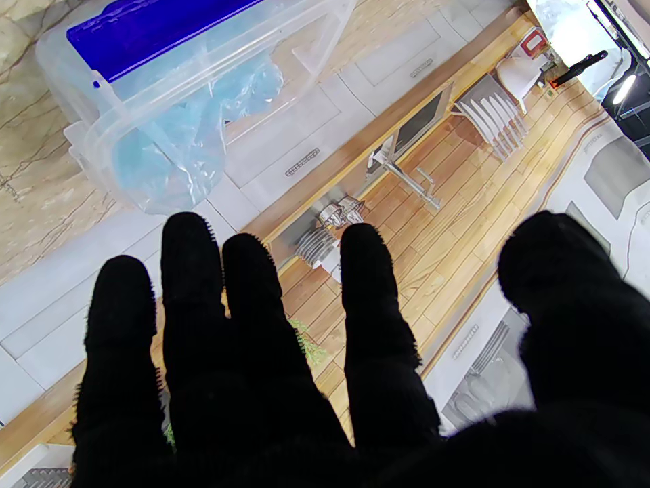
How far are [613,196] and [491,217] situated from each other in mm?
376

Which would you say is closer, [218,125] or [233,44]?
[233,44]

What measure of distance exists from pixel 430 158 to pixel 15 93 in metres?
0.684

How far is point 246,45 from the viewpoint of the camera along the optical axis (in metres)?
0.203

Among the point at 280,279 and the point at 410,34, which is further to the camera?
the point at 410,34

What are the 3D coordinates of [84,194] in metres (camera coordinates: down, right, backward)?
(-0.050, -0.243, -0.352)

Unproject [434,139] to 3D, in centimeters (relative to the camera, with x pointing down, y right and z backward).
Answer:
(-21.2, 21.9, -77.1)

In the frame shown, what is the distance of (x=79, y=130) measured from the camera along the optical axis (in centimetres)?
18.8

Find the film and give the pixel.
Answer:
[168, 159]

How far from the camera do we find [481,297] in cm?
67.6

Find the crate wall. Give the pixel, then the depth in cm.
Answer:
[87,136], 17.0 cm

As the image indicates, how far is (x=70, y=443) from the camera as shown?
404mm

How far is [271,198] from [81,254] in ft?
0.925

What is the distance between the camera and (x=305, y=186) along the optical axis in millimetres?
625

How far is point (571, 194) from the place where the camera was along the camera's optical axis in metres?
0.870

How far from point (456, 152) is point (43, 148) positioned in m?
0.721

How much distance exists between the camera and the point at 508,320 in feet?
2.187

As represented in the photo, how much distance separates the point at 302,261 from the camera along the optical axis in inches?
23.59

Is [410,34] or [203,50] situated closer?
[203,50]
